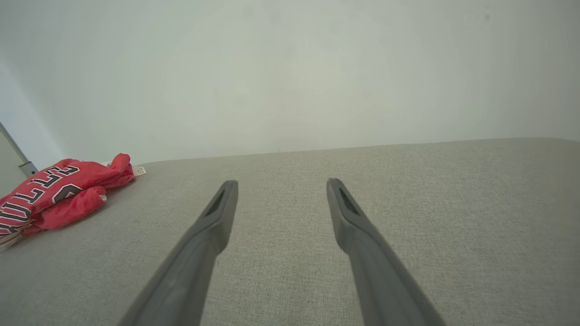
Q: From where this photo was taken, how far away is the point at (x=85, y=107)?
A: Approx. 31.3 in
Q: Depth reading at the point at (x=229, y=124)?
A: Approx. 27.1 in
Q: What's the camera's distance to the point at (x=121, y=268)?
A: Approx. 10.4 in
